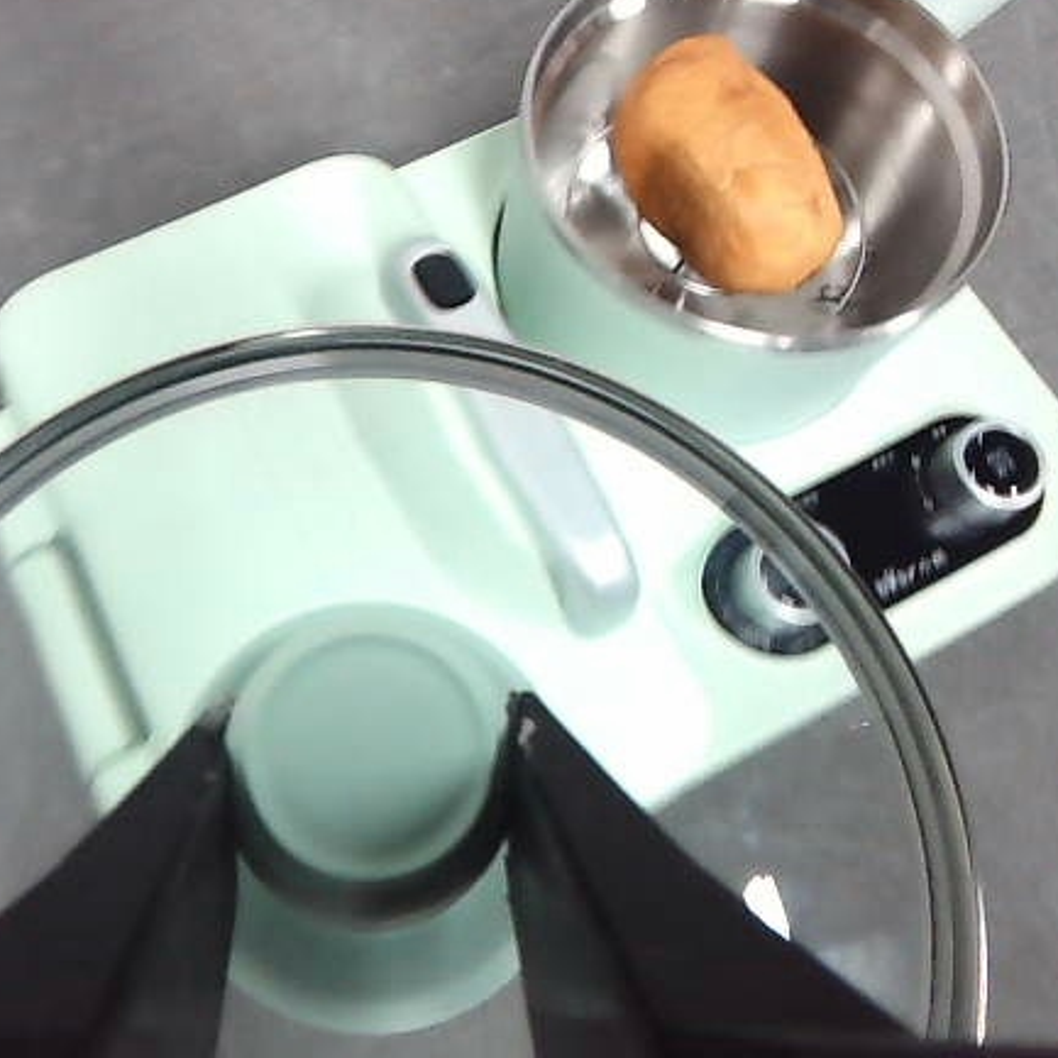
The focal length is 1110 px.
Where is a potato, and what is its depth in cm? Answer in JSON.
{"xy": [724, 160], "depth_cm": 35.9}
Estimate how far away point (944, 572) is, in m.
0.398
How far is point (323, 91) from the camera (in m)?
0.539
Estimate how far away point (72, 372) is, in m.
0.388
